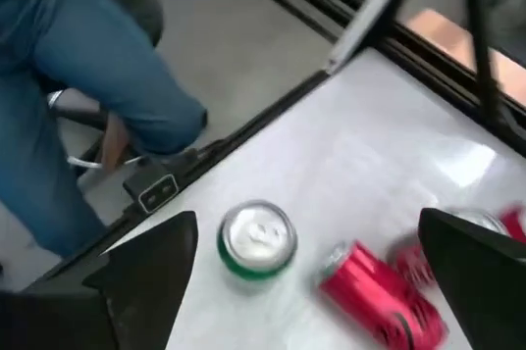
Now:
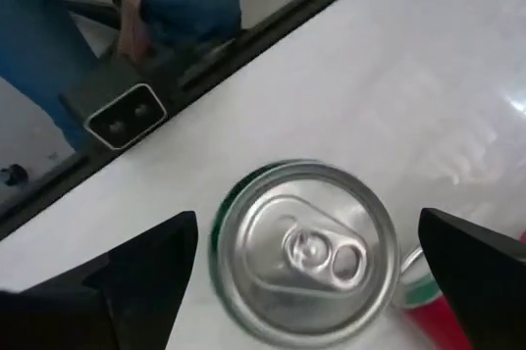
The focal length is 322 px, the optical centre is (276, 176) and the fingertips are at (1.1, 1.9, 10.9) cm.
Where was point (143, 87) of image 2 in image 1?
[170, 176]
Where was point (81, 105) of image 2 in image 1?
[136, 187]
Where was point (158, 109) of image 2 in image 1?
[174, 188]
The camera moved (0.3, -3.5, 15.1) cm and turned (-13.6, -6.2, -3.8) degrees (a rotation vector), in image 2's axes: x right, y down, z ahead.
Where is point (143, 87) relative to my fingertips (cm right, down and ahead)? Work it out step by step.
In image 1: (170, 176)
Lens distortion: small
With the camera's turn undone = (170, 176) rotated by (13.6, 6.2, 3.8) degrees = (208, 93)
Disparity in x = 208 - 143 = 65 px
Pixels from centre = 208 - 276 = -68 px
Depth = (focal length * move right - pixels from centre * move ahead) / disparity = (322 * 0.3 - (-68) * 15.1) / 65 = (96.6 - (-1026.8)) / 65 = 1123.4 / 65 = 17.3 cm
Right of the camera = (x - centre x) * depth / focal length = (143 - 276) * 17.3 / 322 = -7.1 cm
Down from the camera = (y - centre y) * depth / focal length = (87 - 176) * 17.3 / 322 = -4.8 cm
Offset = (right, down, depth) - fingertips = (-7.1, -4.8, 17.3) - (1.1, 1.9, 10.9) = (-8.2, -6.7, 6.4) cm
Between the fingers? no
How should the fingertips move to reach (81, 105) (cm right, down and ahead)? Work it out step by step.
In image 1: (136, 187)
Lens distortion: small
With the camera's turn undone = (136, 187) rotated by (13.6, 6.2, 3.8) degrees = (175, 103)
Disparity in x = 175 - 81 = 94 px
Pixels from centre = 175 - 276 = -101 px
Depth = (focal length * move right - pixels from centre * move ahead) / disparity = (322 * 0.3 - (-101) * 15.1) / 94 = (96.6 - (-1525.1)) / 94 = 1621.7 / 94 = 17.3 cm
Right of the camera = (x - centre x) * depth / focal length = (81 - 276) * 17.3 / 322 = -10.5 cm
Down from the camera = (y - centre y) * depth / focal length = (105 - 176) * 17.3 / 322 = -3.8 cm
Offset = (right, down, depth) - fingertips = (-10.5, -3.8, 17.3) - (1.1, 1.9, 10.9) = (-11.6, -5.7, 6.4) cm
Between the fingers? no
